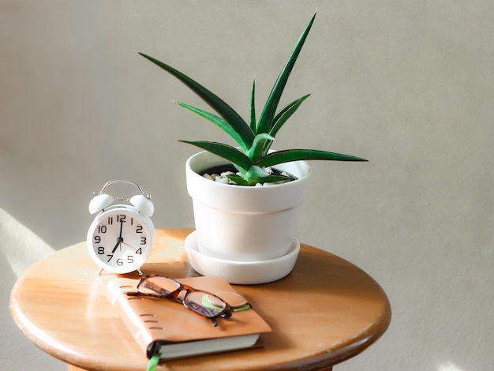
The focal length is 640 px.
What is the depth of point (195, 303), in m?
1.021
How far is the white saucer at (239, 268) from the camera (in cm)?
116.6
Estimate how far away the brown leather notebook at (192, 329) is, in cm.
93.5
